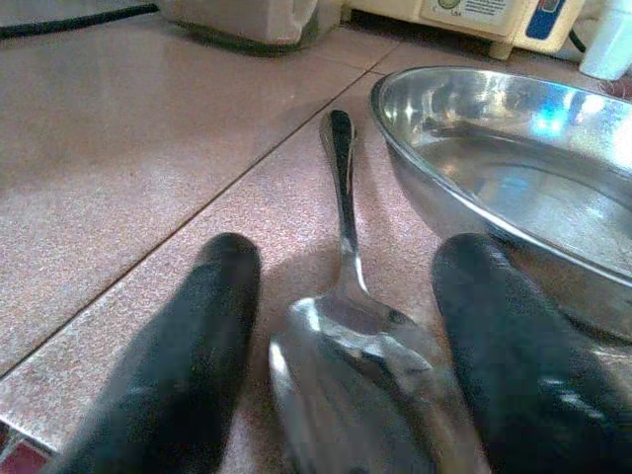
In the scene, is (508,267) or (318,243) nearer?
(508,267)

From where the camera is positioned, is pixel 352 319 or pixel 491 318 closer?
pixel 491 318

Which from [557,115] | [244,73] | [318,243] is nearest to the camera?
[318,243]

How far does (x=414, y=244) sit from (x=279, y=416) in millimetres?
77

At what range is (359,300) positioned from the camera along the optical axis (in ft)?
0.388

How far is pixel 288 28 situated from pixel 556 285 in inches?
9.13

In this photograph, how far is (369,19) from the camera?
401 mm

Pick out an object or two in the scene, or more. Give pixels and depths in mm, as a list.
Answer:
- steel spoon [344,296]: 121 mm

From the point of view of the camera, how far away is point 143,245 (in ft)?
0.407

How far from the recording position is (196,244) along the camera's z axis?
0.420 feet

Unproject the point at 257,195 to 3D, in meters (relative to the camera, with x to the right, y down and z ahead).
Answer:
(-0.024, -0.017, 0.153)

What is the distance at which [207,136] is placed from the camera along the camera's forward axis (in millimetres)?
181

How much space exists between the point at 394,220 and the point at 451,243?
0.051 metres

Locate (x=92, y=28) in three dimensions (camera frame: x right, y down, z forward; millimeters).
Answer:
(-157, -145, 270)

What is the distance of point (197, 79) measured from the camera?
23.0cm

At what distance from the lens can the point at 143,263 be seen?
0.390 ft

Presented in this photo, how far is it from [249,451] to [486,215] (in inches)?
3.10

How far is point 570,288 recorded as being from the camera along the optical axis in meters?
0.094
